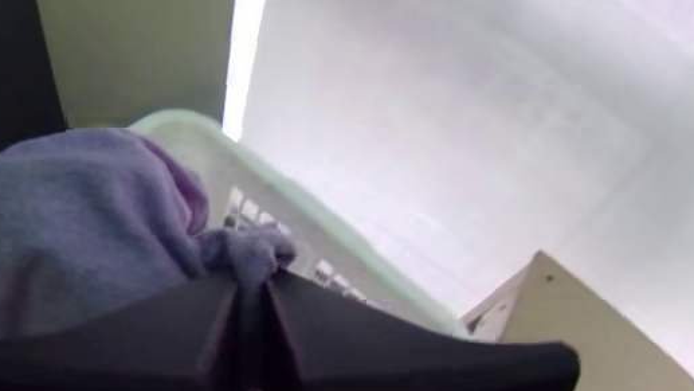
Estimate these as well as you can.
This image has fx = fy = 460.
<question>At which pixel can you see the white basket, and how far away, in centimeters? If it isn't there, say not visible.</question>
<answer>x=175, y=136, 45 centimetres</answer>
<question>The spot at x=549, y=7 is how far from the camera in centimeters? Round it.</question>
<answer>35 centimetres</answer>
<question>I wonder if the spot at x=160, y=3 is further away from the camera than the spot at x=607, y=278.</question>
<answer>yep</answer>
